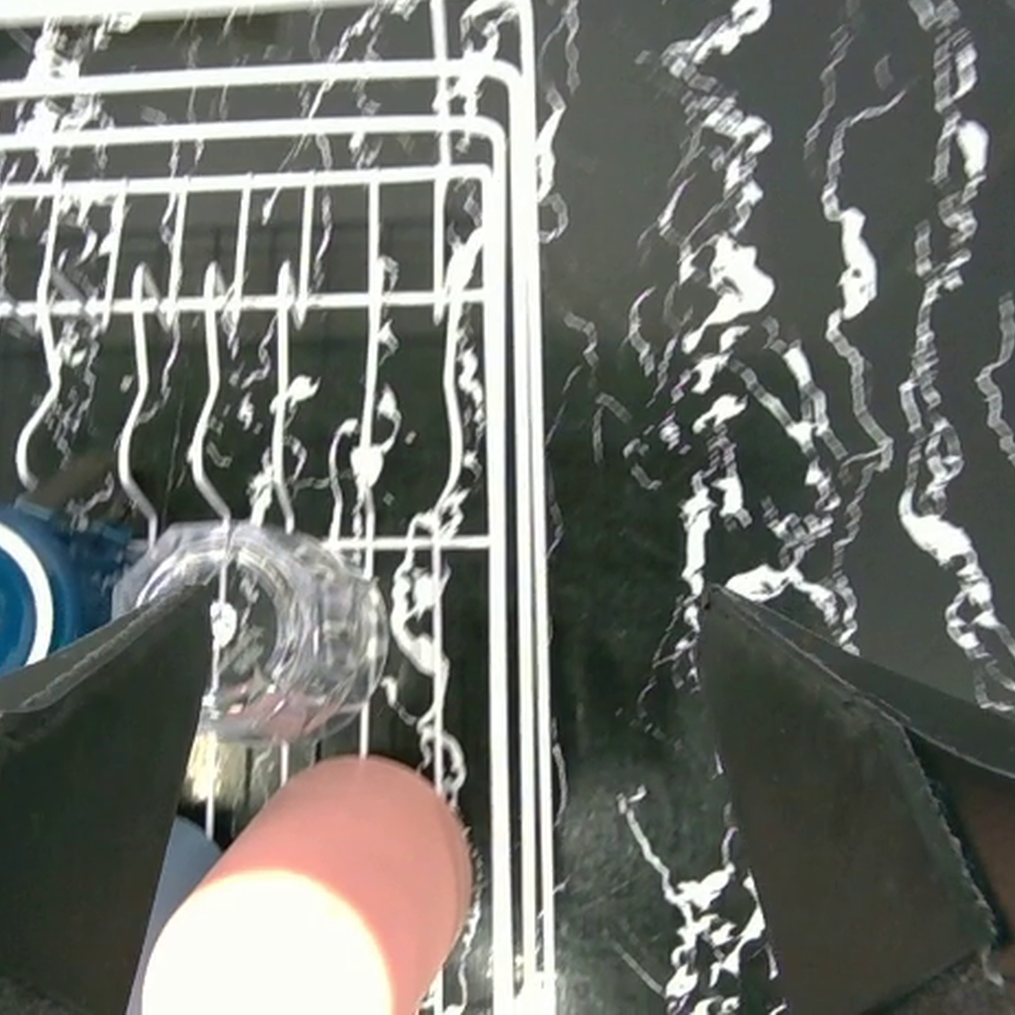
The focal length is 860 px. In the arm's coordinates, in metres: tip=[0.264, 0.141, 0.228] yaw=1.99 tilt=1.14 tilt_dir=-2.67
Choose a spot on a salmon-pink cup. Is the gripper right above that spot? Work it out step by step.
Salmon-pink cup: pixel (332, 910)
Spot straight below the gripper: (503, 681)
Gap right in the image ≈ -0.035 m
Gap up in the image ≈ -0.061 m
Image right, in the arm's axes = (cos(yaw), sin(yaw)) = (cos(1.99), sin(1.99)) = (-0.407, 0.913)
Image up, in the arm's axes = (-sin(yaw), cos(yaw)) = (-0.913, -0.407)
Move = gap right * image right + gap up * image up = -0.035 * (-0.407, 0.913) + (-0.061) * (-0.913, -0.407) = (0.070, -0.007) m
New position = tip + move = (0.264, 0.141) + (0.070, -0.007) = (0.334, 0.134) m
Distance to move = sqrt(0.070^2 + (-0.007)^2) = 0.070 m
Lined up (within 0.02 m)? 0.070 >= 0.02, so no
